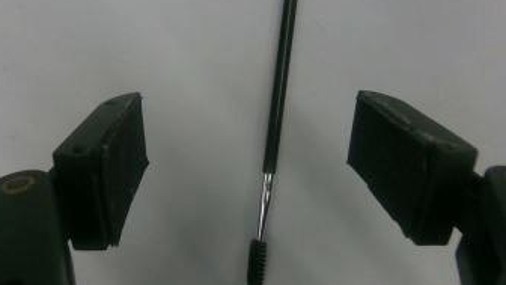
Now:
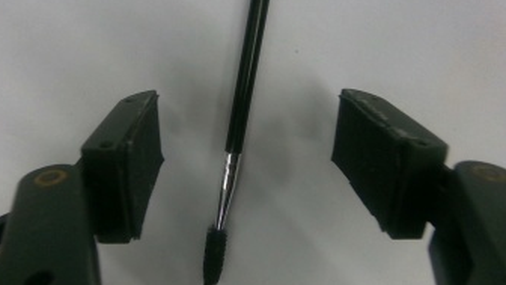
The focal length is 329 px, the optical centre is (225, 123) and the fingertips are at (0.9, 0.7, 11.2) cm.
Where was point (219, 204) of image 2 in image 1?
[258, 219]
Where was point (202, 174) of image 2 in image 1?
[242, 192]
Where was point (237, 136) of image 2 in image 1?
[273, 156]
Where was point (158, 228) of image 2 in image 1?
[199, 243]
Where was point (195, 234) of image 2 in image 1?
[238, 248]
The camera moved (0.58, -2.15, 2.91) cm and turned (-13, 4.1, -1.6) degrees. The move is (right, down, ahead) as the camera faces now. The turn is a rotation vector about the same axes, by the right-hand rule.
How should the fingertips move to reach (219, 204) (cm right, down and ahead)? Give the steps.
In image 1: (258, 219)
Lens distortion: small
Corrected for the turn = (258, 219) rotated by (13, -4.1, 1.6) degrees = (232, 142)
Disparity in y = 142 - 204 = -62 px
Pixels from centre = 142 - 123 = 19 px
Depth = (focal length * move down - pixels from centre * move ahead) / disparity = (329 * (-2.15) - 19 * 2.91) / (-62) = (-707.35 - 55.29) / (-62) = -762.64 / (-62) = 12.3 cm
Right of the camera = (x - centre x) * depth / focal length = (219 - 225) * 12.3 / 329 = -0.2 cm
Down from the camera = (y - centre y) * depth / focal length = (204 - 123) * 12.3 / 329 = 3.0 cm
Offset = (right, down, depth) - fingertips = (-0.2, 3.0, 12.3) - (0.9, 0.7, 11.2) = (-1.1, 2.3, 1.1) cm
Would the fingertips close on that exact spot? no
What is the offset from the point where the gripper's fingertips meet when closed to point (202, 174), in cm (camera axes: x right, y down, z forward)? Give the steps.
In image 1: (242, 192)
Lens distortion: small
Corrected for the turn = (242, 192) rotated by (13, -4.1, 1.6) degrees = (217, 116)
Disparity in y = 116 - 174 = -58 px
Pixels from centre = 116 - 123 = -7 px
Depth = (focal length * move down - pixels from centre * move ahead) / disparity = (329 * (-2.15) - (-7) * 2.91) / (-58) = (-707.35 - (-20.37)) / (-58) = -686.98 / (-58) = 11.8 cm
Right of the camera = (x - centre x) * depth / focal length = (202 - 225) * 11.8 / 329 = -0.8 cm
Down from the camera = (y - centre y) * depth / focal length = (174 - 123) * 11.8 / 329 = 1.8 cm
Offset = (right, down, depth) - fingertips = (-0.8, 1.8, 11.8) - (0.9, 0.7, 11.2) = (-1.7, 1.1, 0.6) cm
Would the fingertips close on that exact spot? maybe
